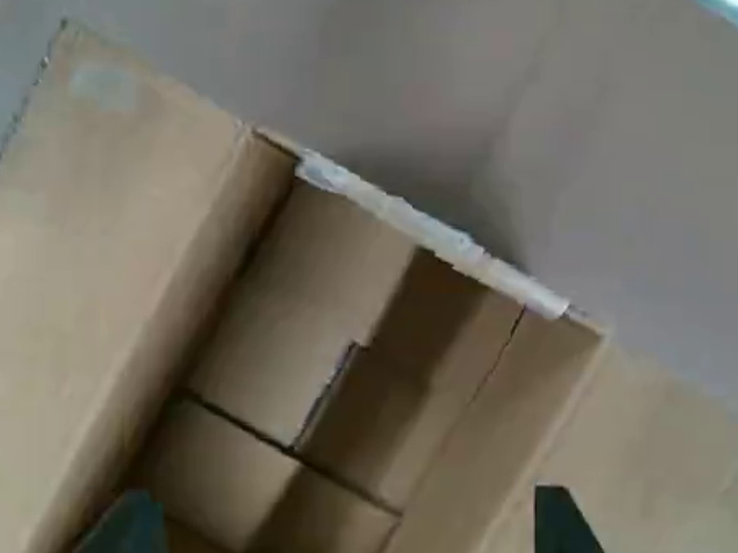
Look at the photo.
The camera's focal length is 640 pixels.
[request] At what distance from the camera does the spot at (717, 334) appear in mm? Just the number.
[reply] 535
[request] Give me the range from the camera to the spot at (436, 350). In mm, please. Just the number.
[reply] 547
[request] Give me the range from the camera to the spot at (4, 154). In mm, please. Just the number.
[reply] 317
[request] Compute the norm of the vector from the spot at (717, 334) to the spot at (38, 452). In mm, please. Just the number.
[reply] 516
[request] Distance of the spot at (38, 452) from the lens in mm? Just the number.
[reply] 337
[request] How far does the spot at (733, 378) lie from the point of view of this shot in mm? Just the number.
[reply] 538
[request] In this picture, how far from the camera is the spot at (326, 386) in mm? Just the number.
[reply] 555
